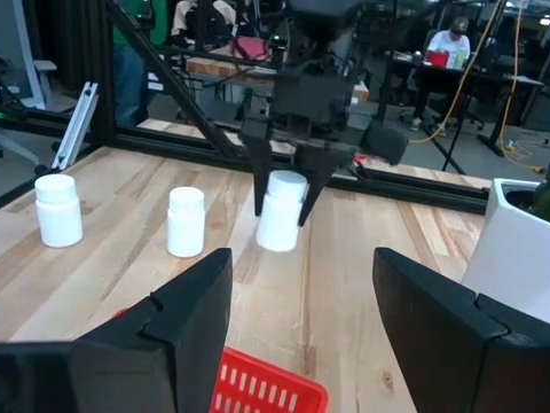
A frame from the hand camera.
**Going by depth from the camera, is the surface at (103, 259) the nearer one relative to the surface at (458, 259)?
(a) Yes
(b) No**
a

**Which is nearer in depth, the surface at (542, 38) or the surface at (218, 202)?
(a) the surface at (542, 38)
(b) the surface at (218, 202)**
b

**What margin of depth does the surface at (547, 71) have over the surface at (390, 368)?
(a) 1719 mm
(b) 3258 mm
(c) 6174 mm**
b

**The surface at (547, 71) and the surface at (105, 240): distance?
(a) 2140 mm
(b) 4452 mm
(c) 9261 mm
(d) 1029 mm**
b

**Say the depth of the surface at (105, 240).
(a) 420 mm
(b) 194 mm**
a

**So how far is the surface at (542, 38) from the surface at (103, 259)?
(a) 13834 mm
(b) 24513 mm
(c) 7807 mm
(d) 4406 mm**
d

